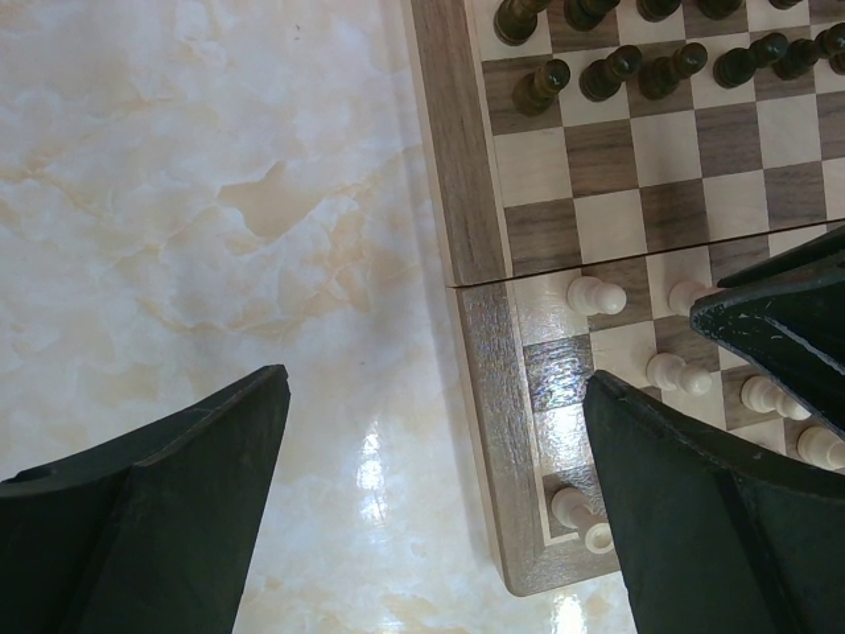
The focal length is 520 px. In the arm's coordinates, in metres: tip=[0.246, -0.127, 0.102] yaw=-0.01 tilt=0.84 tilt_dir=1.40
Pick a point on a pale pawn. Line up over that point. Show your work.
Pale pawn: pixel (590, 296)
Spot straight below the gripper: (399, 351)
Offset right in the image ≈ 0.072 m
Offset up in the image ≈ 0.025 m
Image right, in the arm's axes = (cos(yaw), sin(yaw)) = (cos(-0.01), sin(-0.01)) = (1.000, -0.010)
Image up, in the arm's axes = (-sin(yaw), cos(yaw)) = (0.010, 1.000)
Move = offset right × image right + offset up × image up = 0.072 × (1.000, -0.010) + 0.025 × (0.010, 1.000) = (0.072, 0.024) m
Goal = tip + move = (0.246, -0.127) + (0.072, 0.024) = (0.318, -0.103) m
Length of the move = √(0.072² + 0.024²) = 0.076 m
Lined up before moving (within 0.02 m)? 0.076 ≥ 0.02, so no
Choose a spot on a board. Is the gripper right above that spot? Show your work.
Board: pixel (635, 192)
Spot straight below the gripper: (399, 351)
Offset right in the image ≈ 0.099 m
Offset up in the image ≈ 0.070 m
Image right, in the arm's axes = (cos(yaw), sin(yaw)) = (cos(-0.01), sin(-0.01)) = (1.000, -0.010)
Image up, in the arm's axes = (-sin(yaw), cos(yaw)) = (0.010, 1.000)
Move = offset right × image right + offset up × image up = 0.099 × (1.000, -0.010) + 0.070 × (0.010, 1.000) = (0.100, 0.069) m
Goal = tip + move = (0.246, -0.127) + (0.100, 0.069) = (0.346, -0.058) m
Length of the move = √(0.100² + 0.069²) = 0.121 m
Lined up (within 0.02 m)? 0.121 ≥ 0.02, so no
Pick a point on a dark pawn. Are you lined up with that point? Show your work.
Dark pawn: pixel (662, 75)
Spot straight below the gripper: (399, 351)
Offset right in the image ≈ 0.102 m
Offset up in the image ≈ 0.113 m
Image right, in the arm's axes = (cos(yaw), sin(yaw)) = (cos(-0.01), sin(-0.01)) = (1.000, -0.010)
Image up, in the arm's axes = (-sin(yaw), cos(yaw)) = (0.010, 1.000)
Move = offset right × image right + offset up × image up = 0.102 × (1.000, -0.010) + 0.113 × (0.010, 1.000) = (0.103, 0.112) m
Goal = tip + move = (0.246, -0.127) + (0.103, 0.112) = (0.349, -0.015) m
Length of the move = √(0.103² + 0.112²) = 0.152 m
Lined up (within 0.02 m)? 0.152 ≥ 0.02, so no
